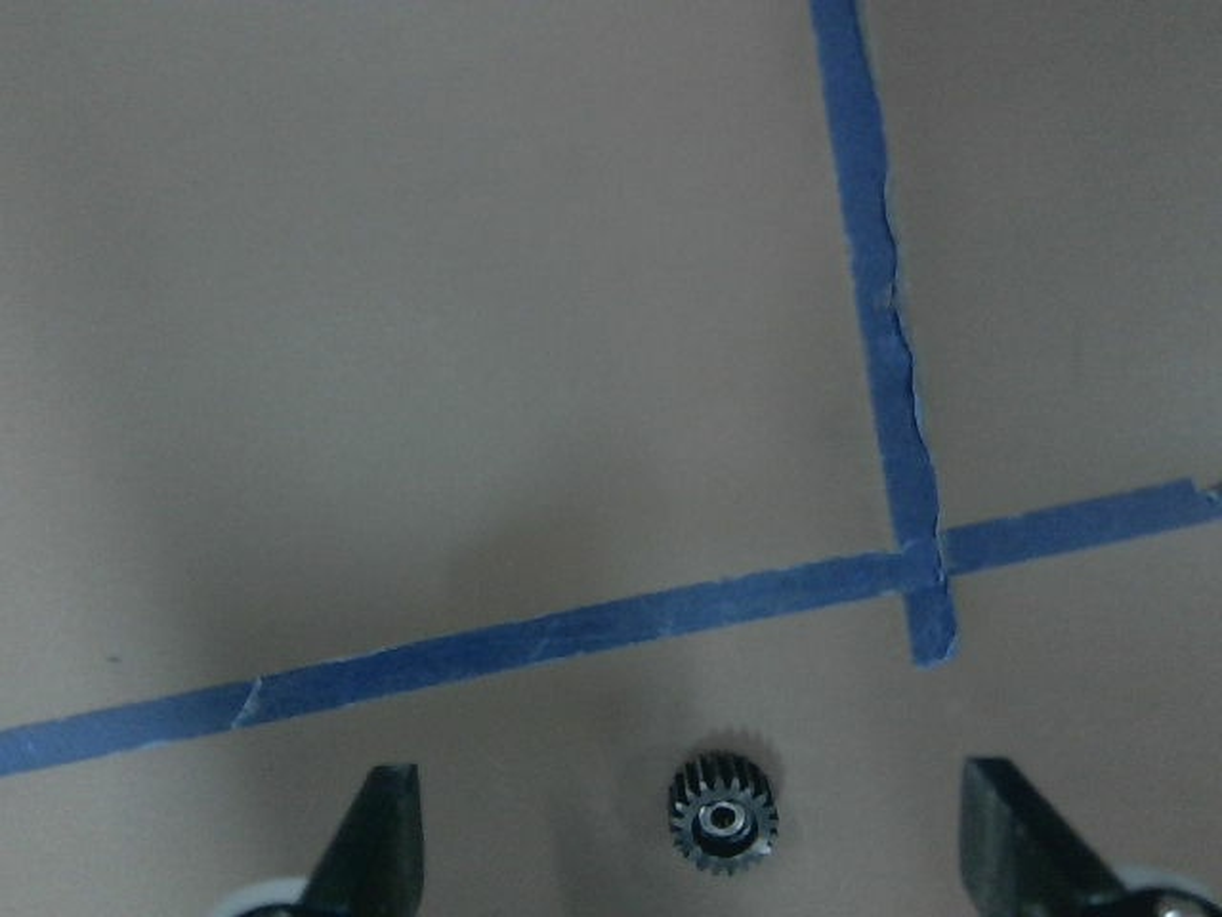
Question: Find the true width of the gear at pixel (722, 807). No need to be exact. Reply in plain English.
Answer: Width-wise, the gear at pixel (722, 807) comes in at 2 centimeters.

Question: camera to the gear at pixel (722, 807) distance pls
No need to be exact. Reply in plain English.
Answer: The distance from the camera to the gear at pixel (722, 807) is 18 centimeters.

